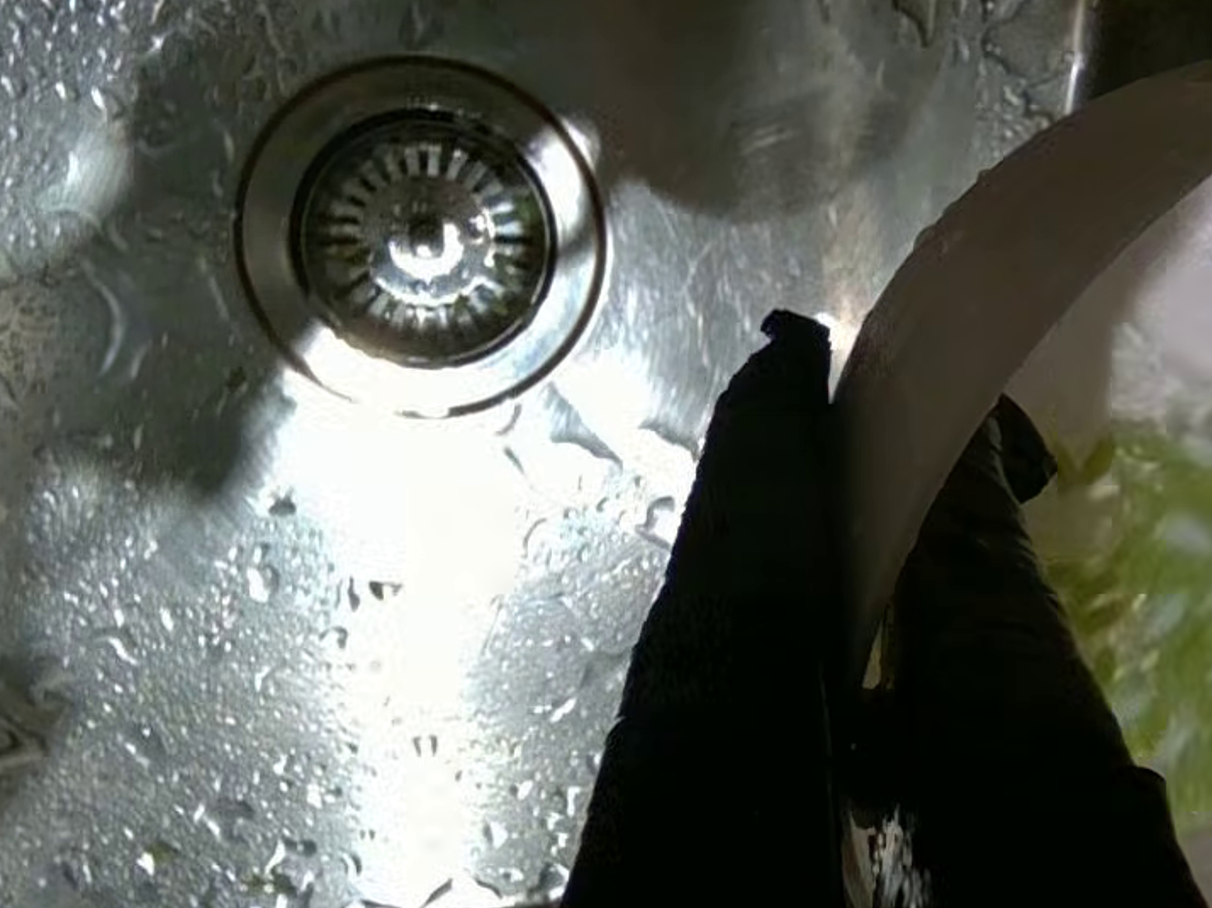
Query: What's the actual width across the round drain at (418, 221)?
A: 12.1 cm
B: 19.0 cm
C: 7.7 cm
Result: A
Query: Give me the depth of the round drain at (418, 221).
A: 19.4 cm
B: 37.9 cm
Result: B
